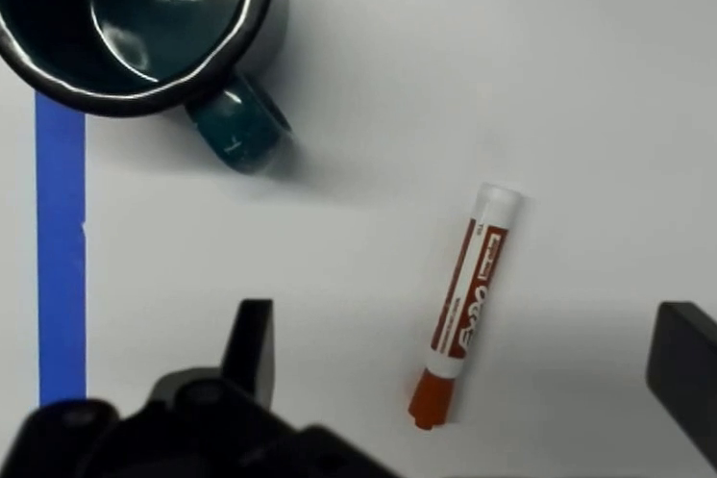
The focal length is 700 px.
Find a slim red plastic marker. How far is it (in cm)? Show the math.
Location: (465, 313)
Endpoints: (421, 429), (503, 188)
Apparent size = √((503 − 421)² + (429 − 188)²) = 255 px
Actual size ≈ 12.4 cm
Depth = focal length × actual size / apparent size = 700 × 12.4 / 255 = 34.0 cm
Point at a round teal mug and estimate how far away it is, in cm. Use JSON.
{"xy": [132, 9], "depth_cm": 31.5}
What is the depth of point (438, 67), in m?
0.33
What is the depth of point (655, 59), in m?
0.32
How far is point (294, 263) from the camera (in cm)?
34.3
